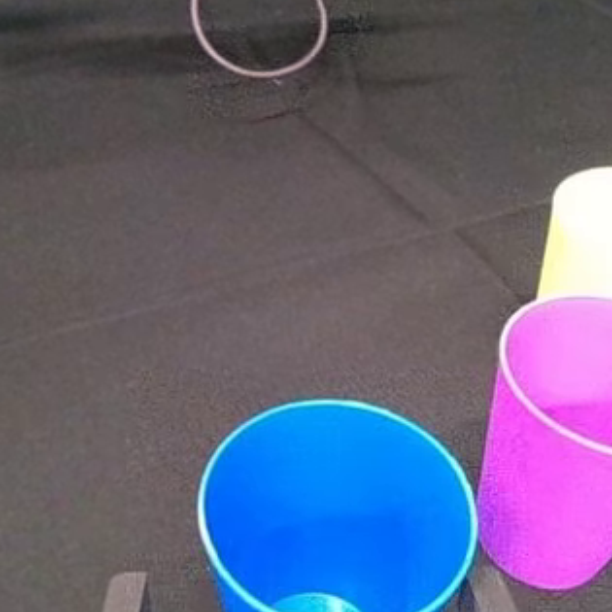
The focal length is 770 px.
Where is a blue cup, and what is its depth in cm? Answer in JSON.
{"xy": [337, 519], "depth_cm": 22.4}
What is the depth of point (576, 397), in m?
0.253
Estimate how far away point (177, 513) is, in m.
0.269
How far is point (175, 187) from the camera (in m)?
0.420
